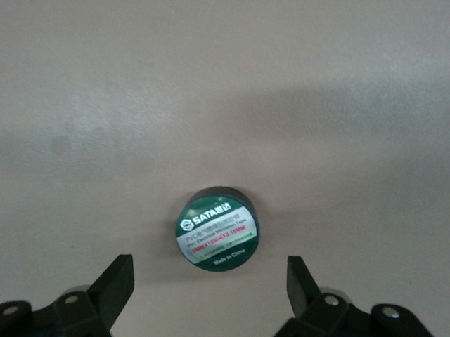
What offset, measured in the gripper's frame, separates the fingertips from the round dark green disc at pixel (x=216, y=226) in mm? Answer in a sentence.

It's 4 mm to the right, 29 mm up and 3 mm forward.

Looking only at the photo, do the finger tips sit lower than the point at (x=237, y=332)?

No.

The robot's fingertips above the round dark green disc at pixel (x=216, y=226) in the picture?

No.

